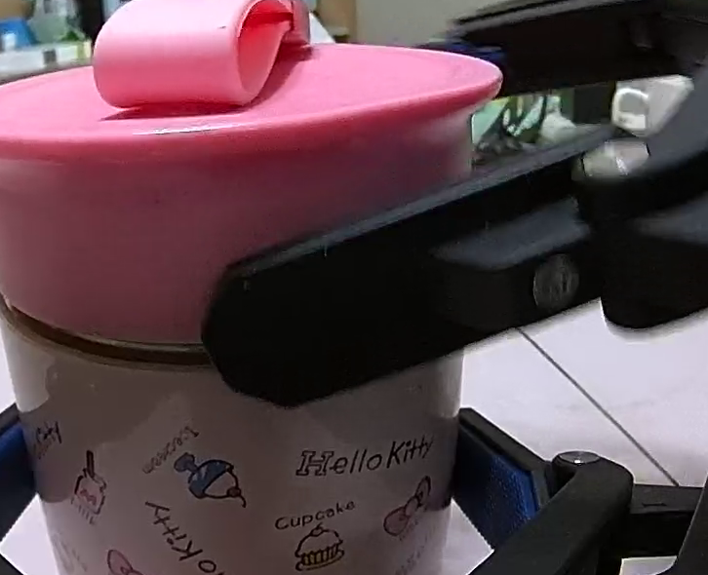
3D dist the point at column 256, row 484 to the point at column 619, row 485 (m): 0.050
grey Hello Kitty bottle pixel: column 243, row 504
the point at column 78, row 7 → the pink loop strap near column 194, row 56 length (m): 1.199
